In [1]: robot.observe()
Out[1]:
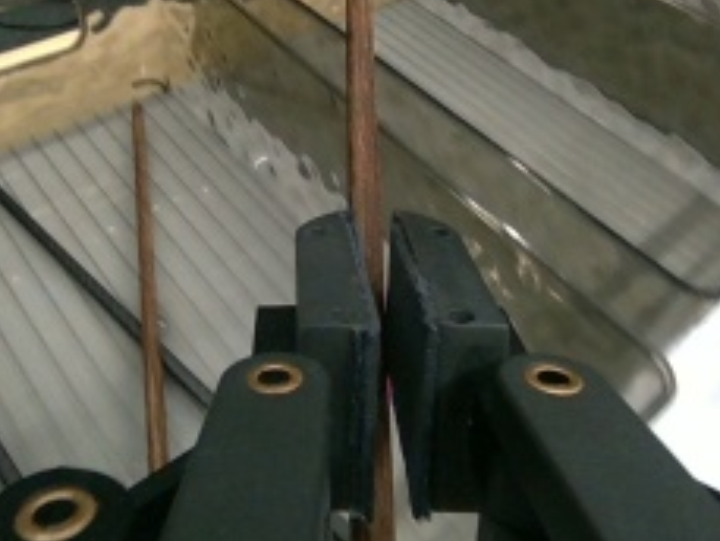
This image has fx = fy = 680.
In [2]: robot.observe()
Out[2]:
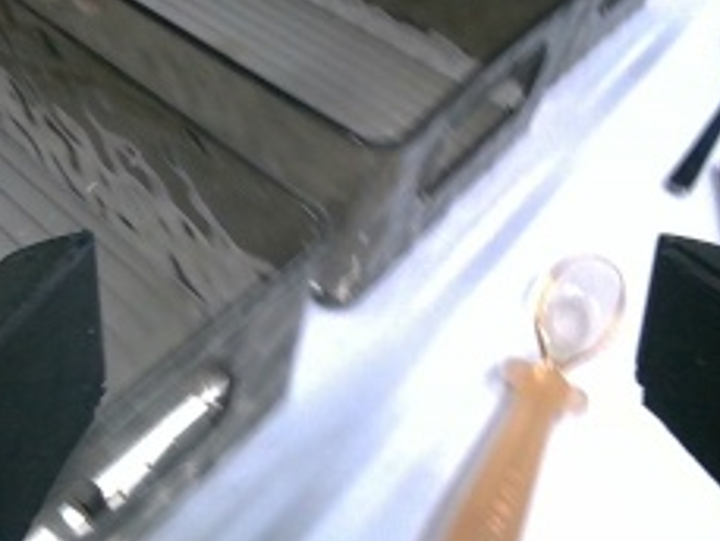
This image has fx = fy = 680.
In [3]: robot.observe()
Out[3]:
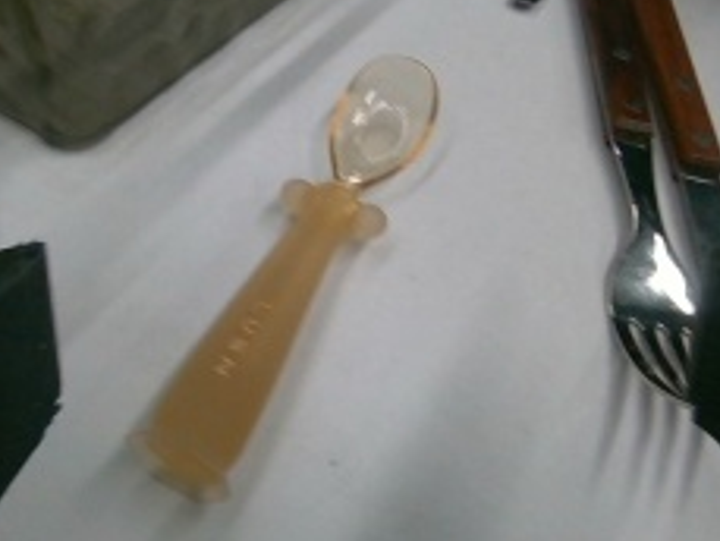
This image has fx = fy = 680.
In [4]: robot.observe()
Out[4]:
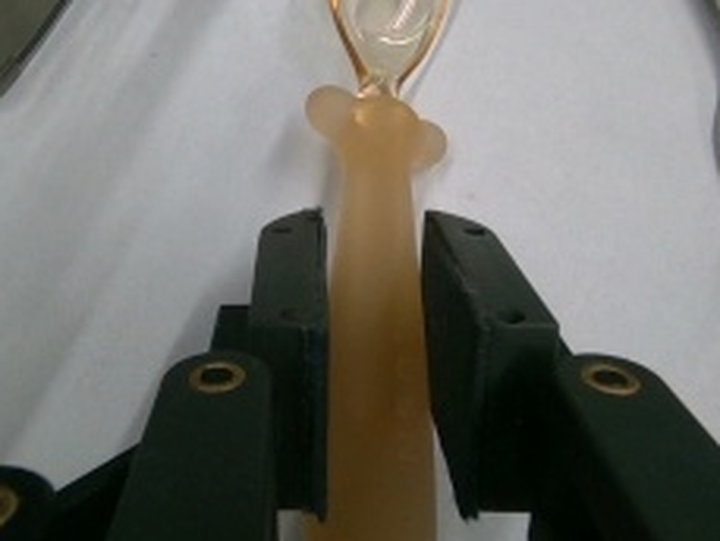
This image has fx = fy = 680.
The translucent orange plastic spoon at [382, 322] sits 9.0 centimeters from the camera.
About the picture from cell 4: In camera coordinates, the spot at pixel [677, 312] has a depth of 12.2 centimeters.
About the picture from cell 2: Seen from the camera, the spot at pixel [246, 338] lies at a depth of 15.3 centimeters.
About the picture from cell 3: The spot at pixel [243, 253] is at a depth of 16.7 centimeters.
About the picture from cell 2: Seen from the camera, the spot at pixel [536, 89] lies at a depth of 28.2 centimeters.
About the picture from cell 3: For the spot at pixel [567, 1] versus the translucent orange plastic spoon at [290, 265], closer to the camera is the translucent orange plastic spoon at [290, 265].
